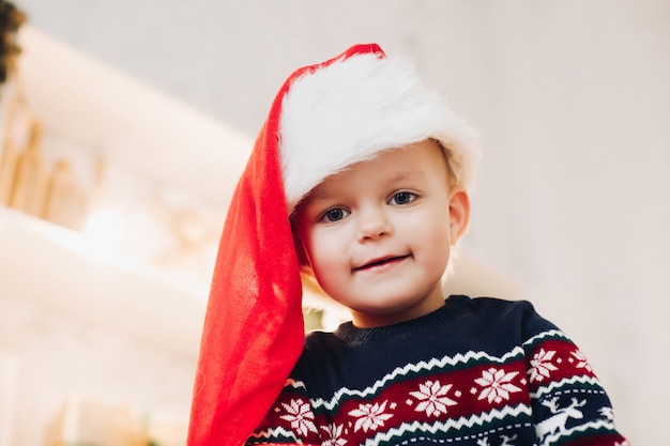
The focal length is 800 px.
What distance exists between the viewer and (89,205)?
1524 millimetres

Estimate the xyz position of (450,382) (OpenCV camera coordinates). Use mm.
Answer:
(107, 149, 750)

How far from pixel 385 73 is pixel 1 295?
3.15 feet

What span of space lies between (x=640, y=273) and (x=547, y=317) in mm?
255

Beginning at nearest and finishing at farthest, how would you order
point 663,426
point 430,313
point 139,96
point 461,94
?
point 430,313
point 139,96
point 663,426
point 461,94

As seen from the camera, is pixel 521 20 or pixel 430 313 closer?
pixel 430 313

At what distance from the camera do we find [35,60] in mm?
1430

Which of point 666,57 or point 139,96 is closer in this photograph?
point 139,96

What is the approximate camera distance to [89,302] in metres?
1.53

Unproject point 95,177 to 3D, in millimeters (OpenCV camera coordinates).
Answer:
(-485, -93, 1632)

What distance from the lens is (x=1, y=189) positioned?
141 centimetres

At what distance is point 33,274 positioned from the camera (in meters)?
1.45

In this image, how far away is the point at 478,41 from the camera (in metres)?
2.51

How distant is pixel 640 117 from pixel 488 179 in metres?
0.42

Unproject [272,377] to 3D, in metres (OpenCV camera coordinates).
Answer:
(-0.06, 0.14, 0.74)

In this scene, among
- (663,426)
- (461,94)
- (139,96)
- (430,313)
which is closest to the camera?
(430,313)

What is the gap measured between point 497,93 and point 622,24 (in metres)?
0.40

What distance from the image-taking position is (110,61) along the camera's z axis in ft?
4.68

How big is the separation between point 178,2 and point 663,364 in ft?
4.57

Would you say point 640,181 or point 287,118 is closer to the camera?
point 287,118

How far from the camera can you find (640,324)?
2.00m

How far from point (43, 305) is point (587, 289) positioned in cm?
135

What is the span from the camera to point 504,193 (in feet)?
7.45
